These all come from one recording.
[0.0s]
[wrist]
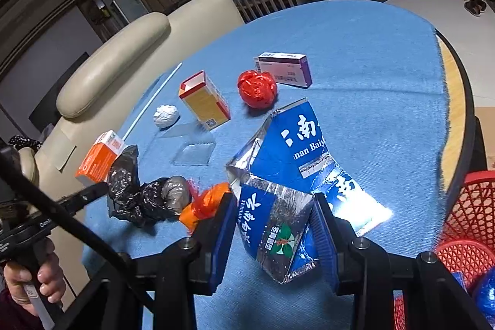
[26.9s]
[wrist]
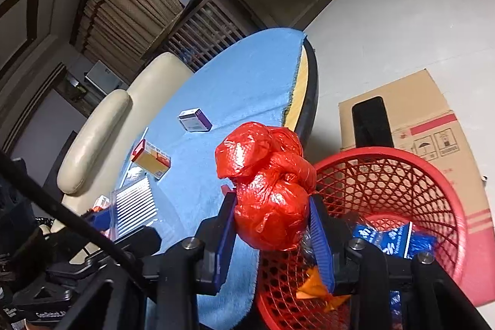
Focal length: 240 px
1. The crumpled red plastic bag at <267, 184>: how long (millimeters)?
71 millimetres
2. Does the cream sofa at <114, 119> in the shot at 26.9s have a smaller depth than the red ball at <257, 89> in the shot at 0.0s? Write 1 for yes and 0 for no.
0
